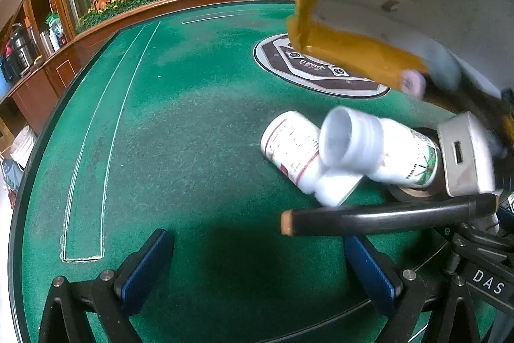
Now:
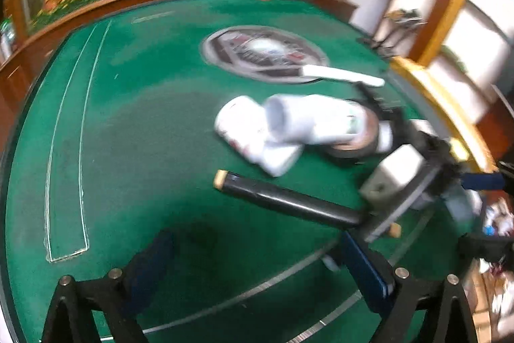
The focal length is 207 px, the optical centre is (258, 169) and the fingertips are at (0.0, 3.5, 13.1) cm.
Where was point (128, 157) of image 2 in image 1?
[158, 165]
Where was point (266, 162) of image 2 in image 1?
[323, 194]
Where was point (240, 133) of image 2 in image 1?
[291, 154]
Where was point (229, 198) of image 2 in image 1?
[269, 231]
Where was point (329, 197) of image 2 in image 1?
[389, 248]
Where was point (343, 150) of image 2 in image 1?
[412, 196]
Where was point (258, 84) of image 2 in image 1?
[314, 95]
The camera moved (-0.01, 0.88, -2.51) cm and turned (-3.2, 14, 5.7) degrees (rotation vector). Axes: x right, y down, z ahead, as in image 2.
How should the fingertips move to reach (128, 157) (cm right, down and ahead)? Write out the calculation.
Match in image 1: (158, 165)
Lens distortion: too large to triangulate
Depth ≈ 14.2 cm
Right of the camera ≈ -10.4 cm
Down from the camera ≈ -1.0 cm
From the fingertips = (right, down, depth) − fingertips = (-10.4, -1.0, 14.2) − (0.0, 3.5, 13.1) = (-10.4, -4.5, 1.1) cm
Between the fingers? no
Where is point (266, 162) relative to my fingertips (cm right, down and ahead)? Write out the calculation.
Match in image 1: (323, 194)
Lens distortion: small
With the camera's turn undone = (323, 194) rotated by (3.2, -14, -5.7) degrees = (272, 178)
Parallax in y = 178 − 162 = 16 px
Pixels from centre = 178 − 169 = 9 px
Depth = (focal length × move down − pixels from centre × move ahead) / parallax = (207 × 0.88 − 9 × (-2.51)) / 16 = (182.16 − (-22.59)) / 16 = 204.75 / 16 = 12.8 cm
Right of the camera = (x − centre x) × depth / focal length = (266 − 258) × 12.8 / 207 = 0.5 cm
Down from the camera = (y − centre y) × depth / focal length = (162 − 169) × 12.8 / 207 = -0.4 cm
From the fingertips = (right, down, depth) − fingertips = (0.5, -0.4, 12.8) − (0.0, 3.5, 13.1) = (0.5, -3.9, -0.3) cm
Between the fingers? no
